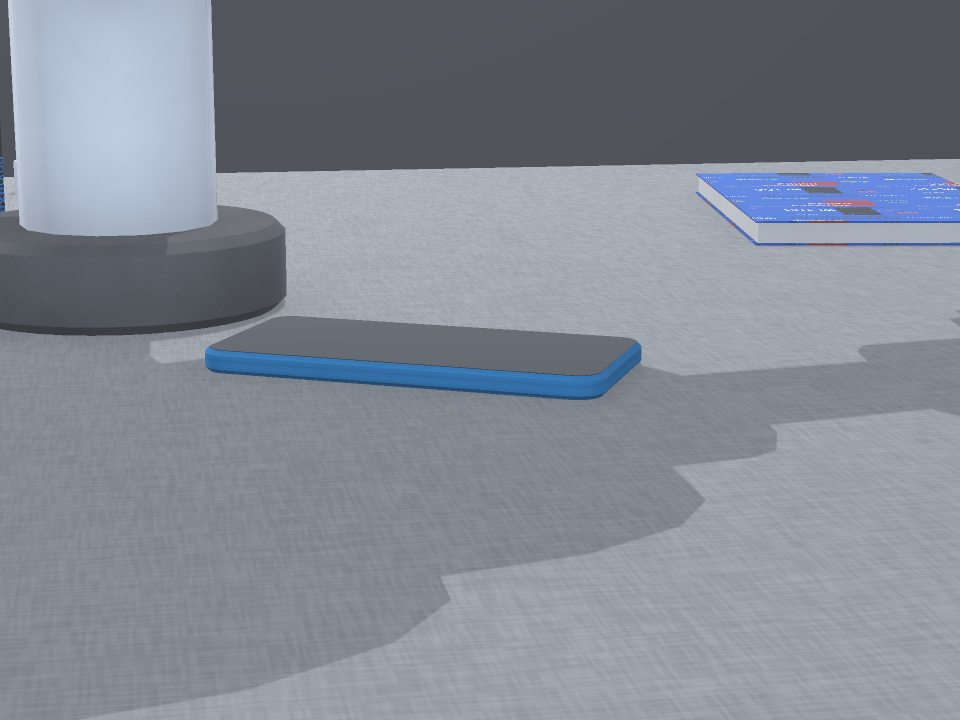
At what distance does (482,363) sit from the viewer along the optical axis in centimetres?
61.0

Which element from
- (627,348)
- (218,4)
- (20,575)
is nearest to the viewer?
(20,575)

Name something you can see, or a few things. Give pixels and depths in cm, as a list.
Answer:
- phone (428,357): 62.0 cm

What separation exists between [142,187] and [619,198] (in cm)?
45.4

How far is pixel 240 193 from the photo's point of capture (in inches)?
44.51

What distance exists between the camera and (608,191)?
3.752ft

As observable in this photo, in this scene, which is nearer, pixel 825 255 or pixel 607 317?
pixel 607 317

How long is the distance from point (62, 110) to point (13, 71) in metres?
0.038

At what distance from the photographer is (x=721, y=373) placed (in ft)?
2.079

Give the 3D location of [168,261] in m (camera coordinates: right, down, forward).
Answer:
(-0.119, -0.038, 0.693)

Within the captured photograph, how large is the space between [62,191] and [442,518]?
30.9 centimetres

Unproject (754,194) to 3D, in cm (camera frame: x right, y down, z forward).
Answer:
(15.6, -9.4, 102.8)

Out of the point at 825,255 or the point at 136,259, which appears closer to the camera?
the point at 136,259

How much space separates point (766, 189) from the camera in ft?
3.448

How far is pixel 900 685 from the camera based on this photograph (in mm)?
359

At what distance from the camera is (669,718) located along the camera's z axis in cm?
34.3

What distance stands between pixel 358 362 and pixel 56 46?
0.193 meters

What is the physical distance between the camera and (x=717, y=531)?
45.7 centimetres
